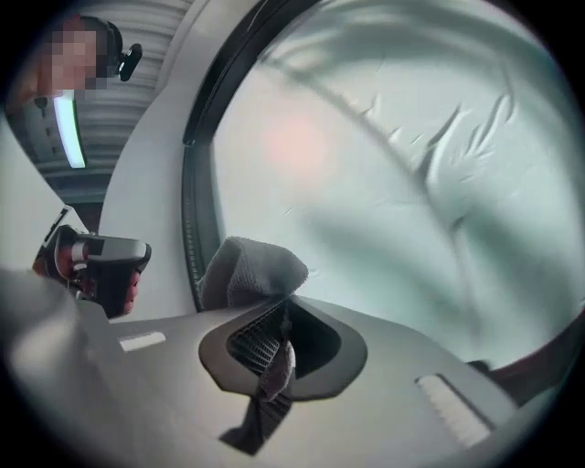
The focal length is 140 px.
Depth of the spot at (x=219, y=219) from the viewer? 0.355 meters.
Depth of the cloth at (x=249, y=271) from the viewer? 0.092 meters.
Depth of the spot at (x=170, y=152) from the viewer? 0.443 meters.
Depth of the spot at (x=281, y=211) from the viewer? 0.178 meters.
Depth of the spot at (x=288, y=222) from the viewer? 0.170 meters.
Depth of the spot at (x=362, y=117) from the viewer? 0.098 meters.
